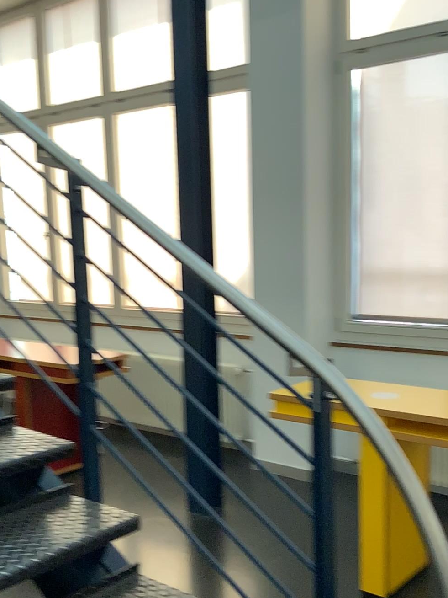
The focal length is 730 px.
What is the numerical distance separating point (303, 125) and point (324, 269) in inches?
36.6

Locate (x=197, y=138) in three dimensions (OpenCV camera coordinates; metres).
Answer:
(-0.15, -0.89, 4.12)

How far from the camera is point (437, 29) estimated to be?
4.41m

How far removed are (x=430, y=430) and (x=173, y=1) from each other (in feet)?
8.75

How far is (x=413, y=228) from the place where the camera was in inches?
185

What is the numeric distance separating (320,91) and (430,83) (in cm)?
67

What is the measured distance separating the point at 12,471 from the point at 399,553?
75.2 inches

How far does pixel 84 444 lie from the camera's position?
2.29 metres

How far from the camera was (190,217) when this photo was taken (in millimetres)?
4144

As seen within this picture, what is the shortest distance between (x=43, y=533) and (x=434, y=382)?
3.09 meters

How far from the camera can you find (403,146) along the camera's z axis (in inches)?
186

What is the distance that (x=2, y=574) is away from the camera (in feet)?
5.78

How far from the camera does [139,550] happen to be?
3740 millimetres

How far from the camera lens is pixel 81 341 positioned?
2.23 meters

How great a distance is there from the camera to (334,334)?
16.1 ft

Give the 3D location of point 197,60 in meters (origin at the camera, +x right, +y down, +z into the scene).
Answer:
(-0.15, -1.32, 4.13)

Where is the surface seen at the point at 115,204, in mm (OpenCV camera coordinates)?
(-287, -250, 1953)
